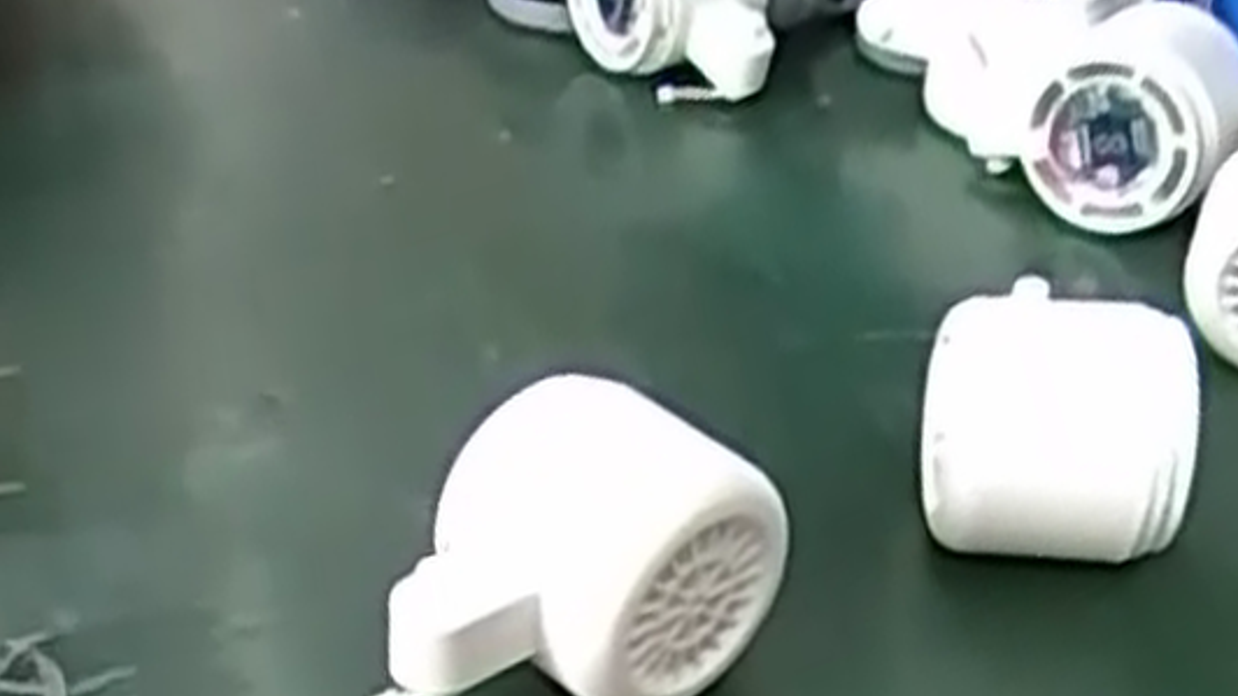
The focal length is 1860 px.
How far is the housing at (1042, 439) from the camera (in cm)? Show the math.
Opposite edges: (1036, 276), (1036, 558)
Real span ≈ 6.5 cm
Span in pixels = 558 - 276 = 282 px
Depth = focal length · real span / span in pixels = 1860 · 6.5 / 282 = 42.9 cm
